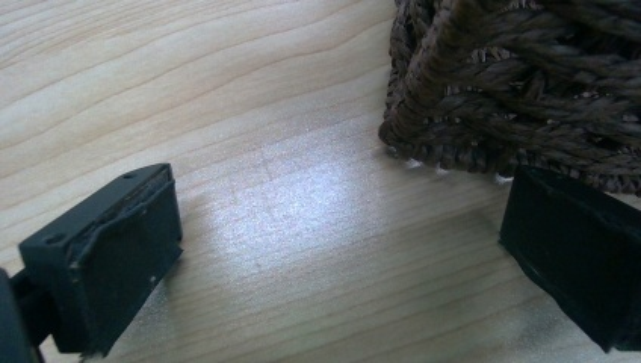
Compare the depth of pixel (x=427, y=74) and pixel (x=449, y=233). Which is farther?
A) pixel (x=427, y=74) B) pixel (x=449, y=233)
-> B
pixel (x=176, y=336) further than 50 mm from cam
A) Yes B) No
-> A
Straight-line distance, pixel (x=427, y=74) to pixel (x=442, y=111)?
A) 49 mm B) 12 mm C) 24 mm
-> B
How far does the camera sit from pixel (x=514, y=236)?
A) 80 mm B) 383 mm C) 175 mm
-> A
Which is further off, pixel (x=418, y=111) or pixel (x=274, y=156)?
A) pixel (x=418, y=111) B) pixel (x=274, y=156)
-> B
